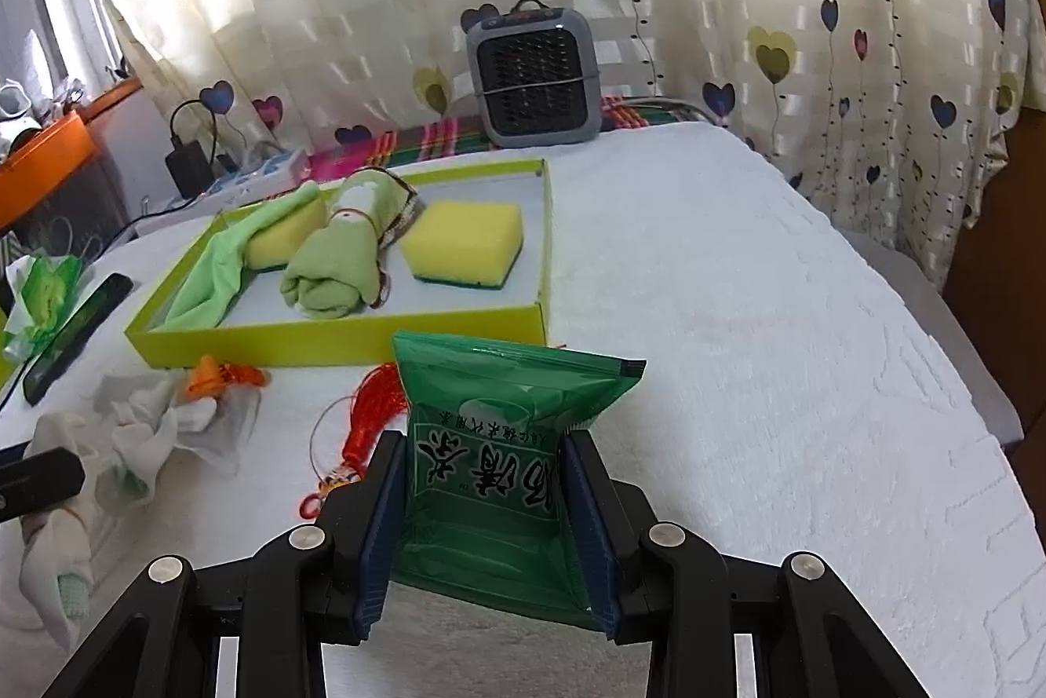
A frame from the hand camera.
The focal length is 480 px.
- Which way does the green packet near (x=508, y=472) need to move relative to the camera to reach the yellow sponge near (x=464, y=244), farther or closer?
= farther
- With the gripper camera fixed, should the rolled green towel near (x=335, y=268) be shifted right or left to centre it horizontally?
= right
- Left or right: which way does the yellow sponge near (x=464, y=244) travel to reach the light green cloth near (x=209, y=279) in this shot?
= left
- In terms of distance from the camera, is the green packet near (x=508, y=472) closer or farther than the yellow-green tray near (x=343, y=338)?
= closer
